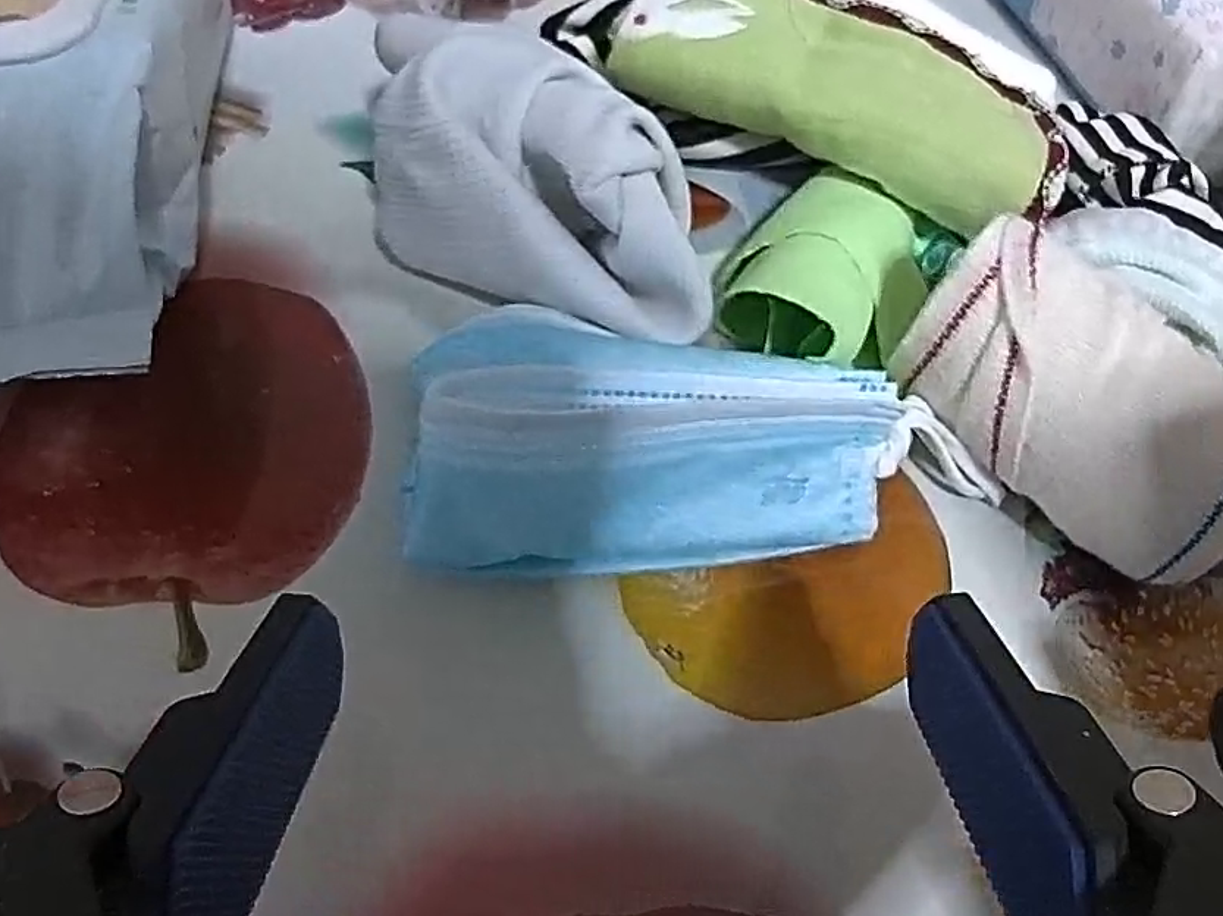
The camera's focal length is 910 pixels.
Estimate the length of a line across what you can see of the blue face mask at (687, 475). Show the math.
Physical size ≈ 3.7 cm
Edge pixels: (681, 569), (697, 348)
Size in pixels = √((697 − 681)² + (569 − 348)²) = 222 px
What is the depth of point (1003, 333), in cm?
14.9
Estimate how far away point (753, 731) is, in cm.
14.1
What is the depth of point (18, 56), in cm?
13.6
